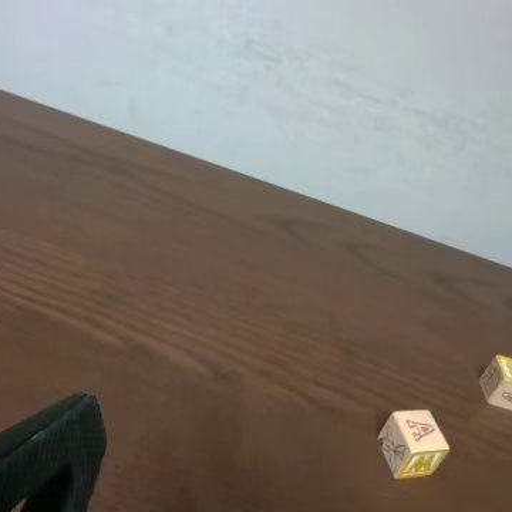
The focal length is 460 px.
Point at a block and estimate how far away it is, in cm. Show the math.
Pixel: (411, 438)
Edge pixels: (400, 411), (426, 475)
Span in pixels = sqrt((426 - 400)^2 + (475 - 411)^2) = 69 px
Actual span ≈ 4.6 cm
Depth = focal length * actual span / span in pixels = 460 * 4.6 / 69 = 30.7 cm
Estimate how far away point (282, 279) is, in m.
0.443
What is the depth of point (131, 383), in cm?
29.2
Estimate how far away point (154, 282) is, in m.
0.381
